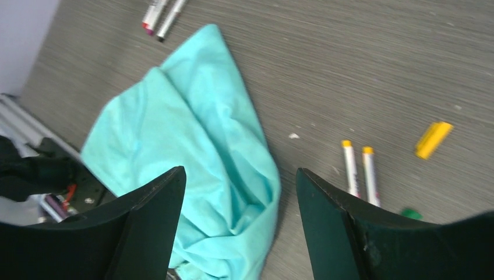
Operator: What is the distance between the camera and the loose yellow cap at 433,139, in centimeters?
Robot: approximately 25.2 centimeters
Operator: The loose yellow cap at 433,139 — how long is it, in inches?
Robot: approximately 1.7 inches
